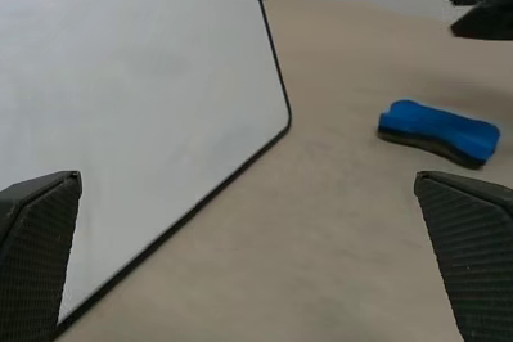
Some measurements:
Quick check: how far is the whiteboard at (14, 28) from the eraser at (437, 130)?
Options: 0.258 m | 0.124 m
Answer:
0.258 m
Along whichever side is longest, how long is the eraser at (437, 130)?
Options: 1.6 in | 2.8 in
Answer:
2.8 in
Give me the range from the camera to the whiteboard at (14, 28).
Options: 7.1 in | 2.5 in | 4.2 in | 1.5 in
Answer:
7.1 in
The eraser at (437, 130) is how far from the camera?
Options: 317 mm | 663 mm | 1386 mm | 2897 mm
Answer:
317 mm
